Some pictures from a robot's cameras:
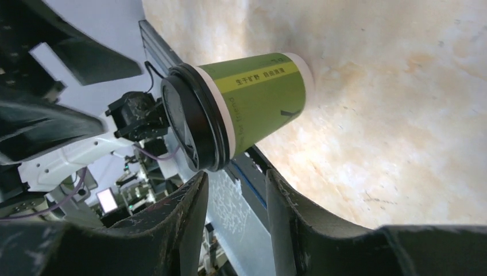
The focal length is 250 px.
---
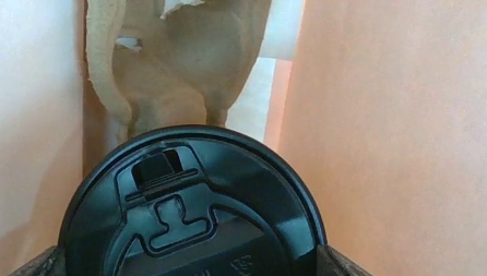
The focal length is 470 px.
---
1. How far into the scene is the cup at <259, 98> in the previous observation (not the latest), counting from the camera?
The cup at <259, 98> in the previous observation (not the latest) is at a depth of 18.8 cm.
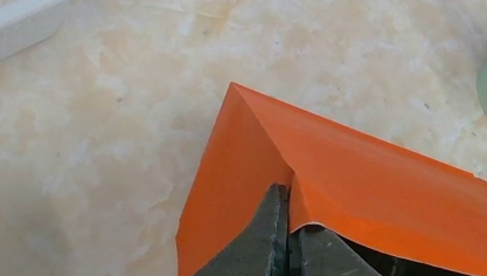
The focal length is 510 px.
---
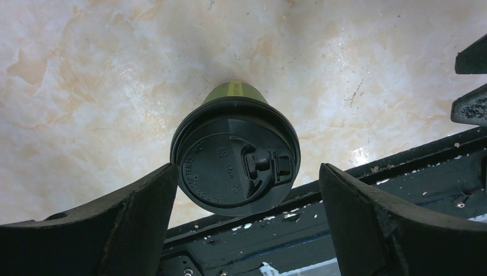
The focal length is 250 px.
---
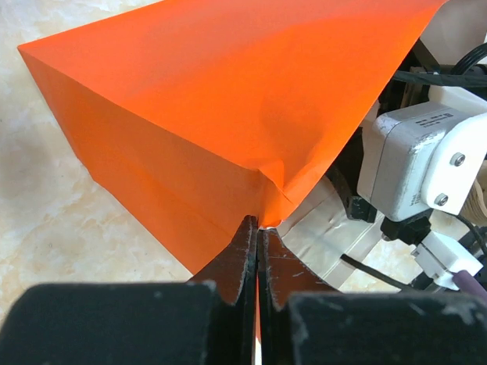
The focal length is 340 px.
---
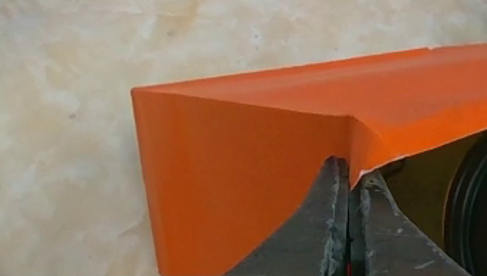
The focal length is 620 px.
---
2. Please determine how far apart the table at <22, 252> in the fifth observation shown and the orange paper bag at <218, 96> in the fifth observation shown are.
The vector from the table at <22, 252> in the fifth observation shown to the orange paper bag at <218, 96> in the fifth observation shown has a length of 24.7 cm.
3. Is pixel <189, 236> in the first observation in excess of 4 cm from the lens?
Yes
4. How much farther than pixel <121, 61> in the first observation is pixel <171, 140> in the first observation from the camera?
Taking pixel <121, 61> in the first observation as the reference, pixel <171, 140> in the first observation is farther away by 63.7 cm.
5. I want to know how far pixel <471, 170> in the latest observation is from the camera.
In camera coordinates, pixel <471, 170> in the latest observation has a depth of 22.3 cm.
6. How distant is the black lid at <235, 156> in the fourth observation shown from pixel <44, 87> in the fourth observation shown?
In the real scene, pixel <44, 87> in the fourth observation shown and the black lid at <235, 156> in the fourth observation shown are separated by 22.6 cm, point to point.
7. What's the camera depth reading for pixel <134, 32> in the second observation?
Pixel <134, 32> in the second observation appears at a camera distance of 20.3 cm.
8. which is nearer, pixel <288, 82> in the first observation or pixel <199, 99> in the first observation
Of pixel <288, 82> in the first observation and pixel <199, 99> in the first observation, the shallower in depth is pixel <199, 99> in the first observation.
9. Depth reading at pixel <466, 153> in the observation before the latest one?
The estimated depth of pixel <466, 153> in the observation before the latest one from the camera is 12.8 cm.
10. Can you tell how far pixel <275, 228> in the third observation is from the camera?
From the lens, pixel <275, 228> in the third observation is about 10.9 cm away.
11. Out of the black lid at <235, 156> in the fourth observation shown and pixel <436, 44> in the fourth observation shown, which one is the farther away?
Of the pair the black lid at <235, 156> in the fourth observation shown and pixel <436, 44> in the fourth observation shown, the one farther out is pixel <436, 44> in the fourth observation shown.
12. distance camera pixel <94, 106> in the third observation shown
Looking through the camera, pixel <94, 106> in the third observation shown is about 41.1 cm away.
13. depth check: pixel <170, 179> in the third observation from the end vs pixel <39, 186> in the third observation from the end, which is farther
Of the two, pixel <170, 179> in the third observation from the end and pixel <39, 186> in the third observation from the end, the farther is pixel <39, 186> in the third observation from the end.
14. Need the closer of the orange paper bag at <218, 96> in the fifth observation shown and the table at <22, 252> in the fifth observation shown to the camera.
For the orange paper bag at <218, 96> in the fifth observation shown versus the table at <22, 252> in the fifth observation shown, closer to the camera is the orange paper bag.
